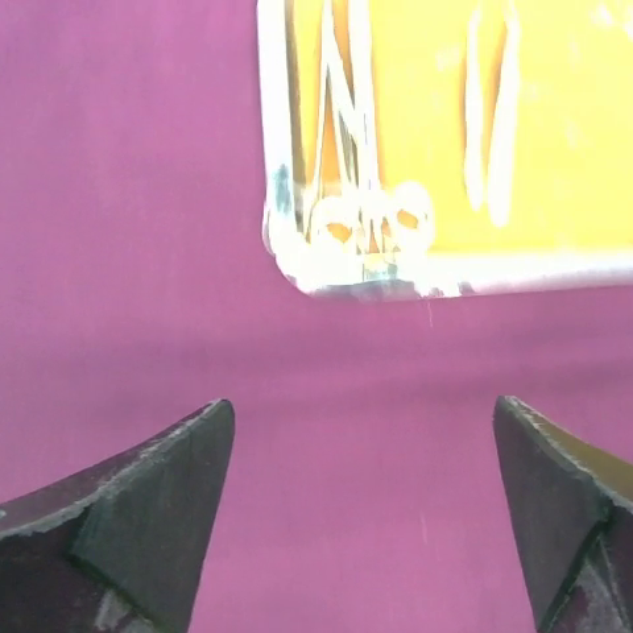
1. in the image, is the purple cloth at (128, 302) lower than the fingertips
No.
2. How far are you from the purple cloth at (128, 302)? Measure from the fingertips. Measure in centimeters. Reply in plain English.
The purple cloth at (128, 302) lies roughly 18.5 cm from the fingertips.
